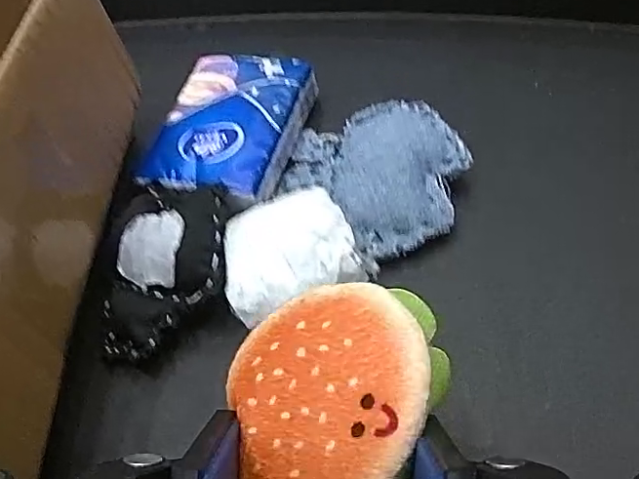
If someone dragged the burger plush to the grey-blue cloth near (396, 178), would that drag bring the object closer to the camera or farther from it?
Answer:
Farther
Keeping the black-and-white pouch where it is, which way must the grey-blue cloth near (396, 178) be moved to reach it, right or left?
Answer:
Left
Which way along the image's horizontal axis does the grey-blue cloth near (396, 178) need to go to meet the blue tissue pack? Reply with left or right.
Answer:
Left
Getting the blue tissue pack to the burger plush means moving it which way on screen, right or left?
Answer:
Right
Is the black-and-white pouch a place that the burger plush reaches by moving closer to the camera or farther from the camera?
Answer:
Farther
